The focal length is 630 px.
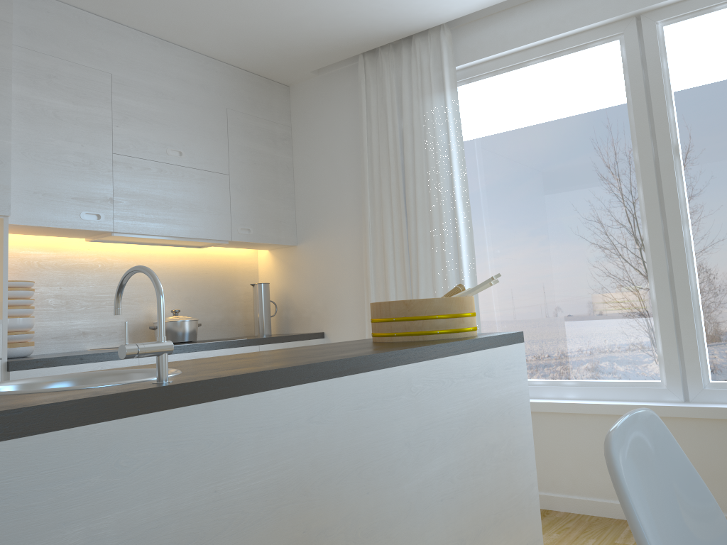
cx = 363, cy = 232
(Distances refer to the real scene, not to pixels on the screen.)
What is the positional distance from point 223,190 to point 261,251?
801 millimetres

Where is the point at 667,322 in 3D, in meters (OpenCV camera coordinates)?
(1.45, 0.43, 3.00)

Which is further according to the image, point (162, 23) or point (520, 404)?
point (162, 23)

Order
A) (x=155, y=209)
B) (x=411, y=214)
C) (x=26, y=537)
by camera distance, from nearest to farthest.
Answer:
(x=26, y=537) → (x=155, y=209) → (x=411, y=214)

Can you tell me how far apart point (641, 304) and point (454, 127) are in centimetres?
140

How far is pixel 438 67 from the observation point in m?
3.75

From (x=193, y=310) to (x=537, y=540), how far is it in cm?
260

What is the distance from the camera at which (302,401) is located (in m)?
1.31

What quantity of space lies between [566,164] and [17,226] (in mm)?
2743

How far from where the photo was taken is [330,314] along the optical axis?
415 centimetres

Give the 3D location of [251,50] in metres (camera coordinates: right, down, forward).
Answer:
(-0.69, -1.12, 3.86)

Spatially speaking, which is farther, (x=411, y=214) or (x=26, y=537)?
(x=411, y=214)

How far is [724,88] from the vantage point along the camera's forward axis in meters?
2.96

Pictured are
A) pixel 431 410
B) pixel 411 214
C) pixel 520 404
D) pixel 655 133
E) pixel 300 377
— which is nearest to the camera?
pixel 300 377

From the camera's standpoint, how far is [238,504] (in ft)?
3.74

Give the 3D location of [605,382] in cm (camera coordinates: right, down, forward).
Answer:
(122, 75, 317)

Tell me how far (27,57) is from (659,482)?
124 inches

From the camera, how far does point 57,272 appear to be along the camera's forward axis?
11.0 ft

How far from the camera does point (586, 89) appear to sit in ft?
11.0

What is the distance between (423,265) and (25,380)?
8.23ft

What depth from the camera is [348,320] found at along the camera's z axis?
13.3 feet

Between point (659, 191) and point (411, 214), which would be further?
point (411, 214)

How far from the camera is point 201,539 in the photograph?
1067mm
